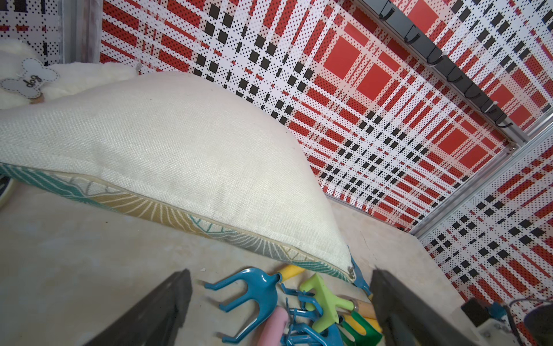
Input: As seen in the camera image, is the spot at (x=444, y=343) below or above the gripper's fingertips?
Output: In the camera image, the spot at (x=444, y=343) is below the gripper's fingertips.
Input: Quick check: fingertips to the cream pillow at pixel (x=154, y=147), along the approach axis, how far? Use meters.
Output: About 0.13 m along the axis.
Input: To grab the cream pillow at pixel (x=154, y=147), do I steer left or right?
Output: Hmm, left.
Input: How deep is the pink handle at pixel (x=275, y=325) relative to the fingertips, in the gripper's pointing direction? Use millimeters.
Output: Approximately 77 mm.
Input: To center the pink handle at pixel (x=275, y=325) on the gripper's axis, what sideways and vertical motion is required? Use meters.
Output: It's 0.01 m left and 0.19 m down in the gripper's frame.
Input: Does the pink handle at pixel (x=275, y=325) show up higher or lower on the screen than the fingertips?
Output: The pink handle at pixel (x=275, y=325) is lower in the picture.
